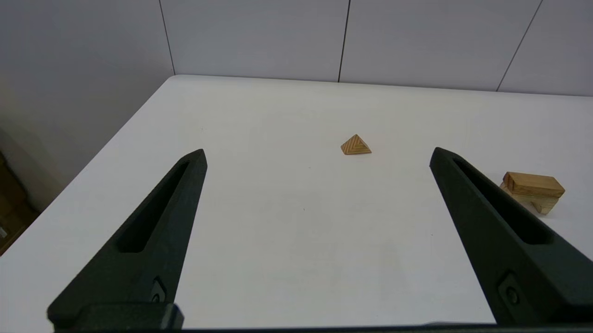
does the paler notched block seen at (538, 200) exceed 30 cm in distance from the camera yes
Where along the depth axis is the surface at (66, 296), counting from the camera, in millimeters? 62
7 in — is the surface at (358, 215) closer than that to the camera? no
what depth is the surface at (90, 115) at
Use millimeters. 795
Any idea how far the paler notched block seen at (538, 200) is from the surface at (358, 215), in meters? 0.239
